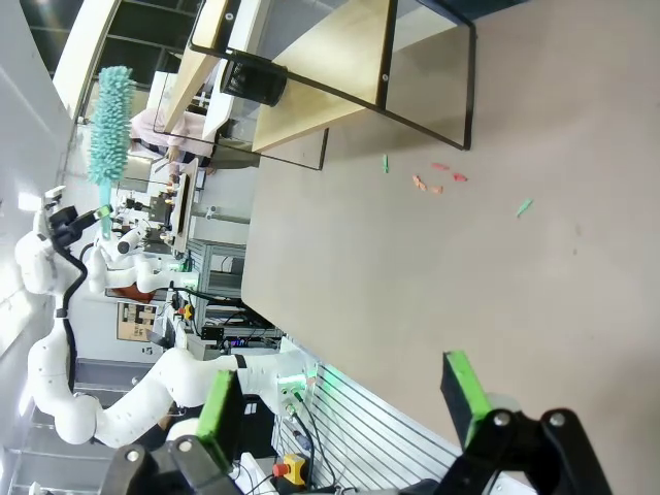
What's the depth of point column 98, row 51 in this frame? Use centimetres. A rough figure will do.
381 cm.
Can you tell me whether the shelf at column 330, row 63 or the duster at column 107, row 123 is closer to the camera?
The shelf.
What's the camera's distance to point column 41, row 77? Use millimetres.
2494 mm.
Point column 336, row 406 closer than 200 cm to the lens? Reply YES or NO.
YES.
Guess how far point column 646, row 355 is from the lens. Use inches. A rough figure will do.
10 in.
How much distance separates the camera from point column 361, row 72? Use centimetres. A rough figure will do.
40 cm.
